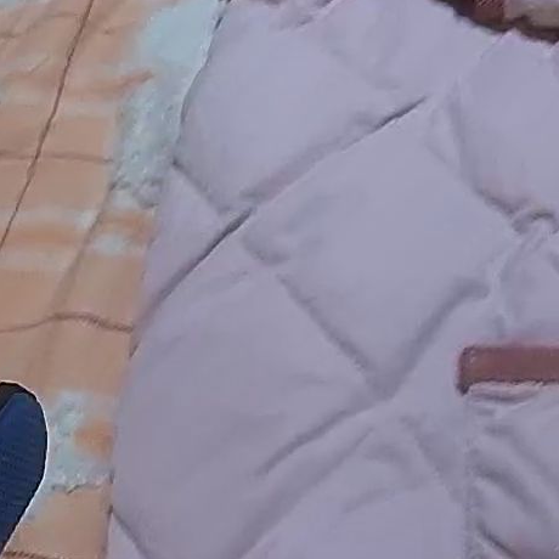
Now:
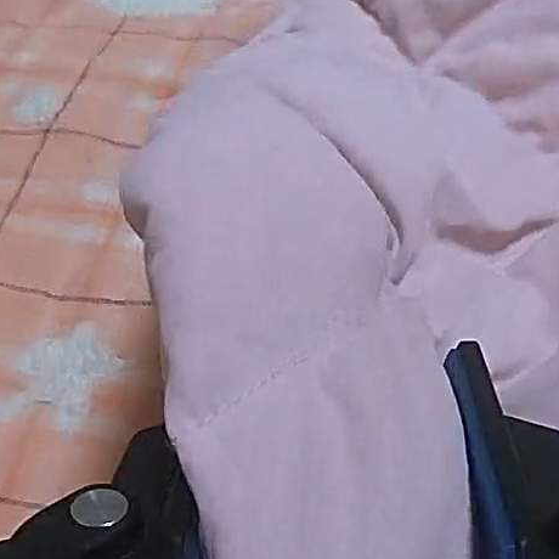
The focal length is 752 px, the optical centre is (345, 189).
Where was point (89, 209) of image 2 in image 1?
out of view
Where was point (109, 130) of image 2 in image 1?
out of view
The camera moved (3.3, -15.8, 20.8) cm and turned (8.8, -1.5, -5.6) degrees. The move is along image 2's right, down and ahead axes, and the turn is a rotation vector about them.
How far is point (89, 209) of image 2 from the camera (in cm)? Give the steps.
In image 1: out of view, so can't triangulate
Estimated depth ≈ 25.2 cm
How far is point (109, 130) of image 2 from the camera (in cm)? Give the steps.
In image 1: out of view, so can't triangulate
Estimated depth ≈ 28.1 cm
